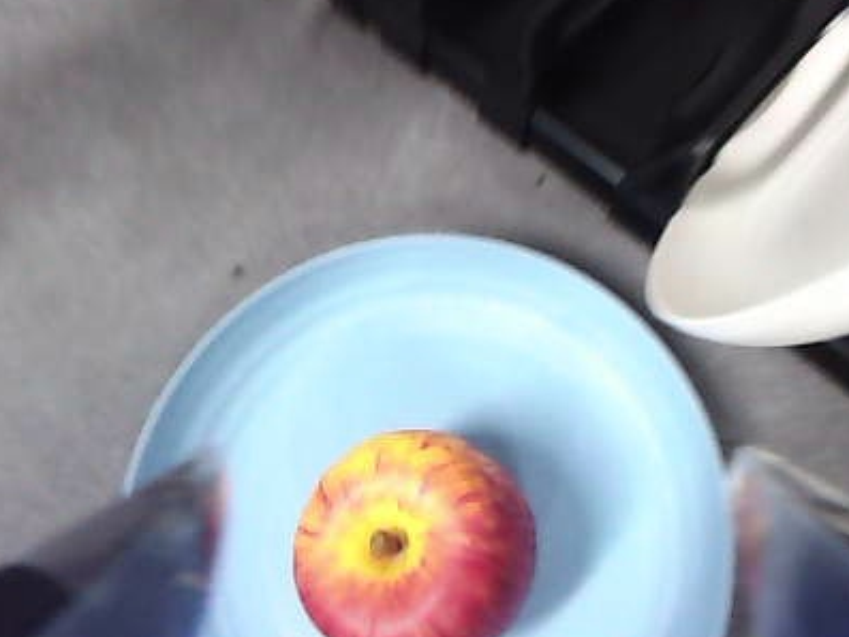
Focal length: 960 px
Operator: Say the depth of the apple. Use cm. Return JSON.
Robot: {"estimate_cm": 26.4}
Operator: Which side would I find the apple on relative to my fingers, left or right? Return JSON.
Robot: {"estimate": "left"}
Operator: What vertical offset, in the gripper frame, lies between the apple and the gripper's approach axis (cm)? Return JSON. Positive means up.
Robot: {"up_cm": -9.0}
